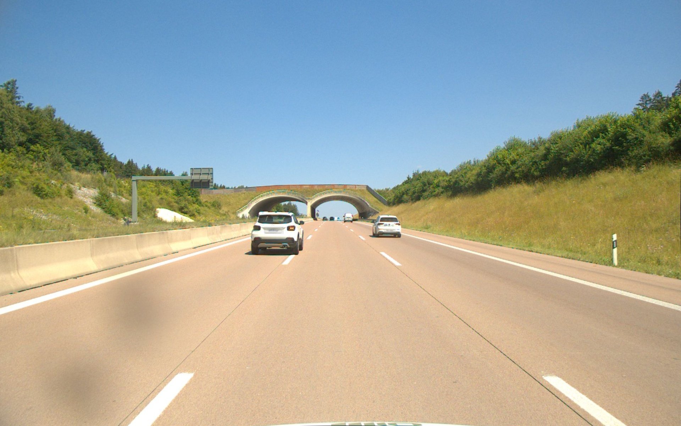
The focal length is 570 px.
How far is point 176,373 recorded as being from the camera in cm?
550

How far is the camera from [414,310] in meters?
9.20

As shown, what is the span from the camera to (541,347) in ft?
22.0

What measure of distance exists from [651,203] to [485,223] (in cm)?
1954

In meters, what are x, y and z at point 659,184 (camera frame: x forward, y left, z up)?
(30.57, -16.75, 1.26)

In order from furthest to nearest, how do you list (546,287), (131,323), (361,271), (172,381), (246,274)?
(361,271) → (246,274) → (546,287) → (131,323) → (172,381)

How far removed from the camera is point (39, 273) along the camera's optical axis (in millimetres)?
11957

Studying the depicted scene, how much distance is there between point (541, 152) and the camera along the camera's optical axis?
57.4 meters

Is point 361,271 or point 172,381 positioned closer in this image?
point 172,381

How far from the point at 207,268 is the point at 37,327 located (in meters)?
8.24

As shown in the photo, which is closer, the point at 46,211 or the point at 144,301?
the point at 144,301

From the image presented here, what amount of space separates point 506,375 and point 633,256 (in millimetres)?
18141

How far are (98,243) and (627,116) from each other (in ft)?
124

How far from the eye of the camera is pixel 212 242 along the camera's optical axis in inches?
1137

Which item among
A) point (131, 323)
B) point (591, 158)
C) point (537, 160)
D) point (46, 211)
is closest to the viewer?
point (131, 323)

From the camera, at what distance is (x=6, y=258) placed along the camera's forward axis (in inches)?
427

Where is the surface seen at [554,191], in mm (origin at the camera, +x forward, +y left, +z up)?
(43592, -15849, 1303)

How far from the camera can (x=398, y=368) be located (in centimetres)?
573

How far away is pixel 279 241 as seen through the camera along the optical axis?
19077mm

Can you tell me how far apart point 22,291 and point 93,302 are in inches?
89.2

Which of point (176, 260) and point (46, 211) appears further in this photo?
point (46, 211)

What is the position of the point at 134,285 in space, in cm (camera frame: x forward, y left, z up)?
(1199, 442, -153)

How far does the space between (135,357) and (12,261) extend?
652 centimetres
